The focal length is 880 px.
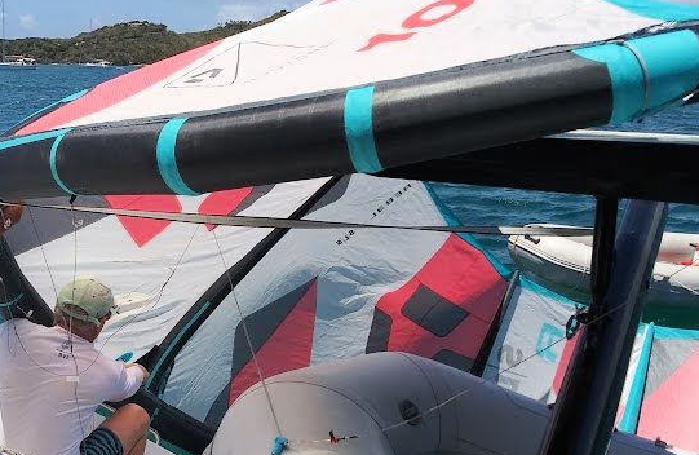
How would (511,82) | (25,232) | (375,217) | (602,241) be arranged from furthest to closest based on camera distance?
(375,217) → (25,232) → (602,241) → (511,82)

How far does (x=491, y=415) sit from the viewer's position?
307 centimetres

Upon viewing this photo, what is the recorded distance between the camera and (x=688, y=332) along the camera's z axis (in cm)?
533

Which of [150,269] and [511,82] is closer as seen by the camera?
[511,82]

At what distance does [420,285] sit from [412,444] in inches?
51.1

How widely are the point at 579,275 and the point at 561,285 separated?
1.38ft

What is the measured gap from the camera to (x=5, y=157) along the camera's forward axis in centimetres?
182

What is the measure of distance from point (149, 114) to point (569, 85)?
78 cm

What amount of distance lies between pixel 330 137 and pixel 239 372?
2668 millimetres

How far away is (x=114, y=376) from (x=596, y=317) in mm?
1528

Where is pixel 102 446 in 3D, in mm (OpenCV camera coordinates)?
(-829, 736, 2928)

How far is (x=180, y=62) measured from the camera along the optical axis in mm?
2269

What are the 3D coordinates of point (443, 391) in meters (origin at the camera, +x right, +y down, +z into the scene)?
(0.31, 0.55, 3.09)

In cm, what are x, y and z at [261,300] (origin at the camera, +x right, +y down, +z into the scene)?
(-39, 32, 389)

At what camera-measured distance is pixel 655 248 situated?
8.73ft

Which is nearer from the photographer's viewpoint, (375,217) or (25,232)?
(25,232)

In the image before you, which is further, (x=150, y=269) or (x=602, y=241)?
(x=150, y=269)

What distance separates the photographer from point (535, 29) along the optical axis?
1659mm

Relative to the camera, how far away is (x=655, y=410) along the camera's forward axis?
4.81 m

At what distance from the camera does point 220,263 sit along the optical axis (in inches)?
153

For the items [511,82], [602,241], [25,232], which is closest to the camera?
[511,82]

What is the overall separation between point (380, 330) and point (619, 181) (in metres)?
2.12

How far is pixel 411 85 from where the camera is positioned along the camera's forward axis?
4.44 ft
